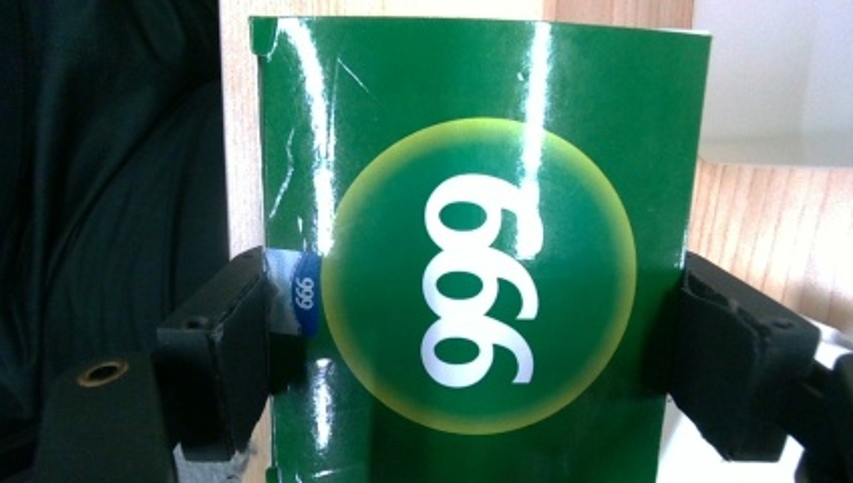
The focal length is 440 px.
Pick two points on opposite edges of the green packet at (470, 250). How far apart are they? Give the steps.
True size ≈ 7.3 cm
Edge pixels: (266, 250), (683, 250)
Size in the image = 683 − 266 = 417 px
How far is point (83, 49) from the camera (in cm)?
21.6
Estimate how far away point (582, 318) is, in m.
0.08
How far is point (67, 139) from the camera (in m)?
0.23
